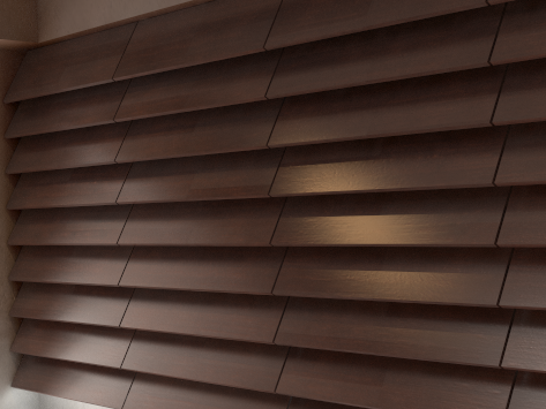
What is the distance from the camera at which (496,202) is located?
3.35 metres

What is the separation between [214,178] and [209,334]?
0.65 metres

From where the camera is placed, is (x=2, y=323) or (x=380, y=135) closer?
(x=380, y=135)

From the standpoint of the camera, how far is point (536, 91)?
3213 millimetres

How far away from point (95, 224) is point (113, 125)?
1.59 ft

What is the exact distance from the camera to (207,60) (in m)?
4.20

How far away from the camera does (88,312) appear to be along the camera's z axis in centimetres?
485

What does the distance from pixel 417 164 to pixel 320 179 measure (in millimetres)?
423

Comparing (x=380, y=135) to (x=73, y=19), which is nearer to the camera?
(x=380, y=135)

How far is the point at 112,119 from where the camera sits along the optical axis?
4.65 meters

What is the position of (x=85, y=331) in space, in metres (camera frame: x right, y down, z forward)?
(-0.92, 0.62, 4.96)

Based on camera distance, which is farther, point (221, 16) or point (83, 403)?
point (83, 403)

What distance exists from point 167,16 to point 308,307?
1537 millimetres

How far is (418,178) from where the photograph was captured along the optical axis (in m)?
3.49

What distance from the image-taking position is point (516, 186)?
3327 millimetres

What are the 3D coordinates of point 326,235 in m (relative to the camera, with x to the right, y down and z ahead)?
(0.19, 0.11, 3.77)

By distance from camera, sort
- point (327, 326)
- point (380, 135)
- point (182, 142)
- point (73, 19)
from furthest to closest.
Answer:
point (73, 19)
point (182, 142)
point (327, 326)
point (380, 135)

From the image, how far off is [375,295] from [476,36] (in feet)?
3.08

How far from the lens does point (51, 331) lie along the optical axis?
516cm

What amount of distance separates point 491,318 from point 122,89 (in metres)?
2.15

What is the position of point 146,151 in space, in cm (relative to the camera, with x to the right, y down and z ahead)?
(-56, -24, 451)

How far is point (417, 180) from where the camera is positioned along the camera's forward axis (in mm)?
3482

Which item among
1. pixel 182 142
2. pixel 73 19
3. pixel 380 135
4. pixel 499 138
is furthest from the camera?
pixel 73 19
